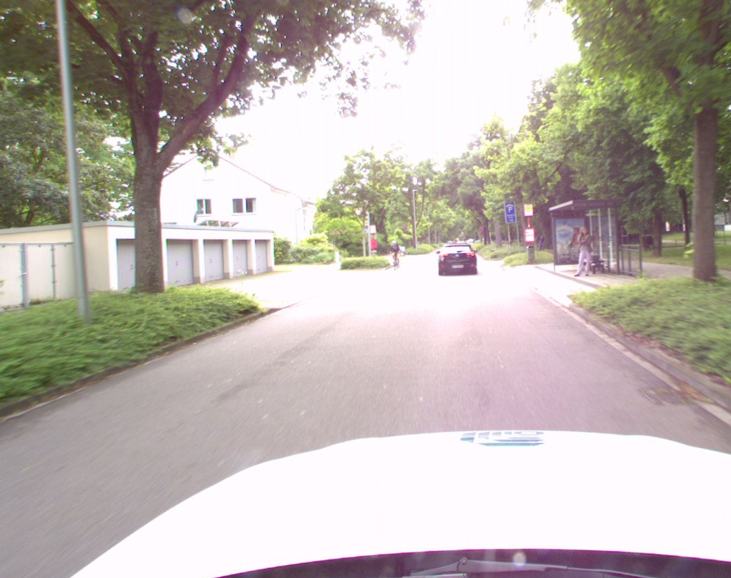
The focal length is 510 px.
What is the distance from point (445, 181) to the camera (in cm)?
5075

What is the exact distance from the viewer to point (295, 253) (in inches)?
1737

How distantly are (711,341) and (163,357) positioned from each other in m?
7.74

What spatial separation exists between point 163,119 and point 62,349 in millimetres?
7402

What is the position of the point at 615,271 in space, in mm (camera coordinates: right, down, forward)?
(8284, -485, 15783)

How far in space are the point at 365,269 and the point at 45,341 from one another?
2592cm

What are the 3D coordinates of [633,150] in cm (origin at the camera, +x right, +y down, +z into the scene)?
(1209, -616, 2085)

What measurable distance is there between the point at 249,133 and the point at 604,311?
10.1 meters

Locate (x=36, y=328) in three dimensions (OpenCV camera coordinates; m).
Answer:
(-4.07, 0.44, 8.06)

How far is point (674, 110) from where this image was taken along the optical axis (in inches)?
243

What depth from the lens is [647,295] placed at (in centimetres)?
733

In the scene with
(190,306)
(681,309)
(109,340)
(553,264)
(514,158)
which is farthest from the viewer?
(514,158)

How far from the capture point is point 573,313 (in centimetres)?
978

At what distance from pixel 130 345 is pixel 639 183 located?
23687 mm

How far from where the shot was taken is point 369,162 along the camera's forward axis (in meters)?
35.0

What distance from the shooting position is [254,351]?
334 inches

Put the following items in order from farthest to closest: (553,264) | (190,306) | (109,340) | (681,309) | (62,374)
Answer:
(553,264)
(190,306)
(109,340)
(62,374)
(681,309)

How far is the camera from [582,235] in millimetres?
15875

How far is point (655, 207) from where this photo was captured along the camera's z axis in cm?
2137

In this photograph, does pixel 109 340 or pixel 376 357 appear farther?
pixel 109 340

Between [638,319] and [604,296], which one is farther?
[604,296]

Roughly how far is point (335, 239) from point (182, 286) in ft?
174

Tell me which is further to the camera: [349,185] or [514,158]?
[349,185]
